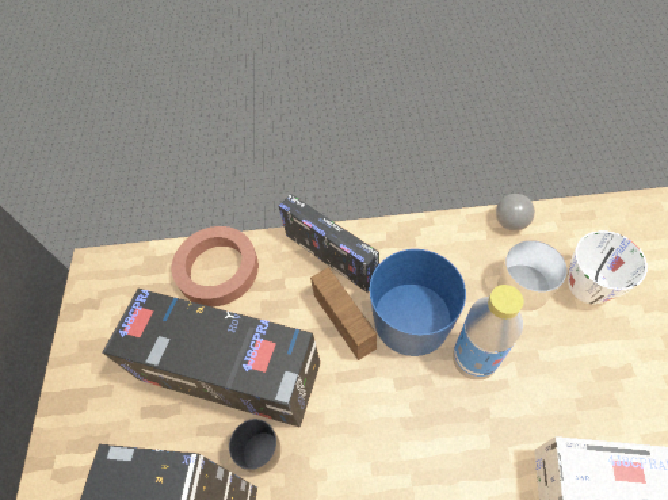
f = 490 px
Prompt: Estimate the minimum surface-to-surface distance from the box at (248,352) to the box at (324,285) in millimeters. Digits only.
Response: 40

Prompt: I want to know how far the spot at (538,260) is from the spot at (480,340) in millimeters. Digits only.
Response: 201

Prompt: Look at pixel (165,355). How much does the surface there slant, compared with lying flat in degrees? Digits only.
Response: 0

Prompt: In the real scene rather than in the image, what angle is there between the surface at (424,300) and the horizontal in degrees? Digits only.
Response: 0

